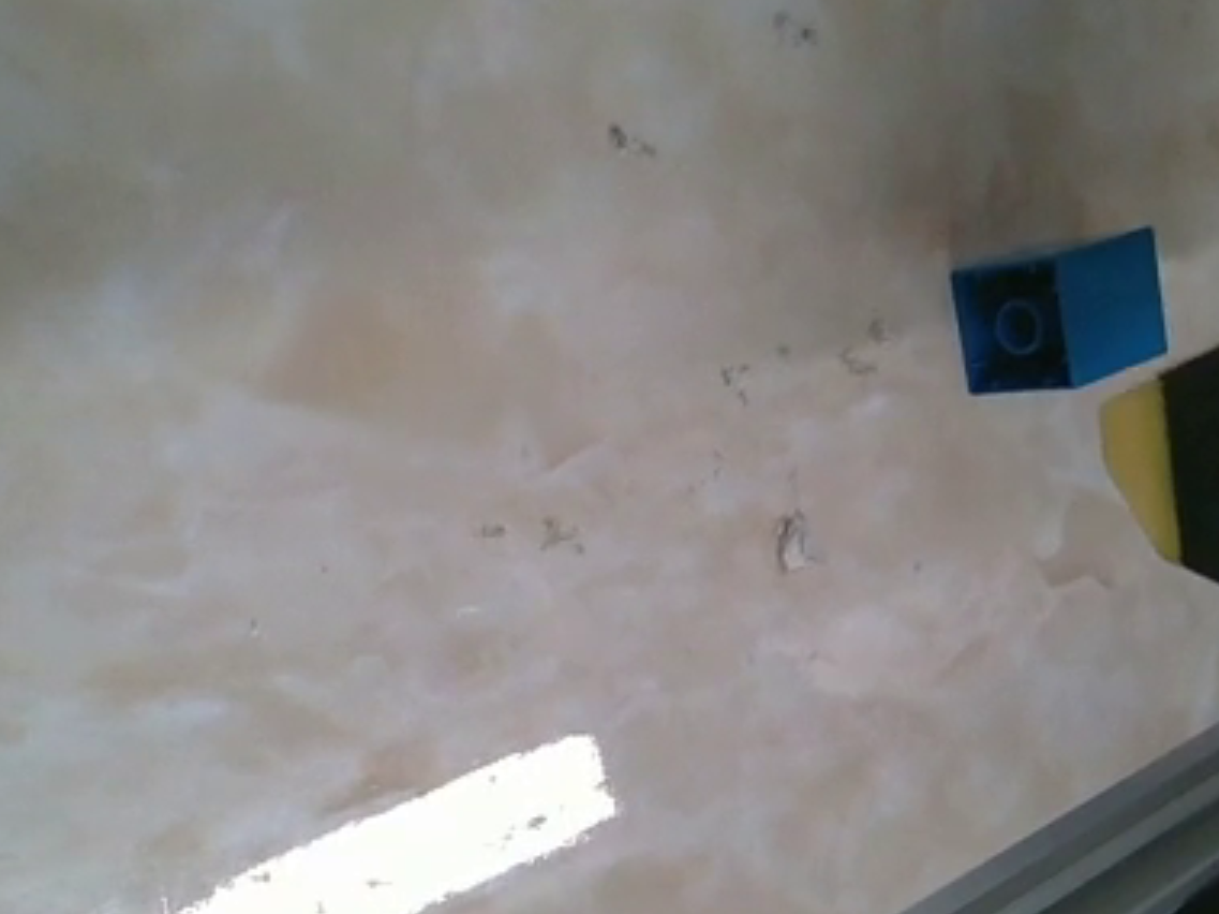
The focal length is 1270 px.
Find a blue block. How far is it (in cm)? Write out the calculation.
Pixel: (1066, 317)
Edge pixels: (959, 337), (1158, 298)
Apparent size = √((1158 − 959)² + (337 − 298)²) = 203 px
Actual size ≈ 4.7 cm
Distance from the camera = focal length × actual size / apparent size = 1270 × 4.7 / 203 = 29.4 cm
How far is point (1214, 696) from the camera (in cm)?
39.5
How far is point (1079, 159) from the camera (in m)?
0.34
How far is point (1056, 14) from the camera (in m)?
0.33
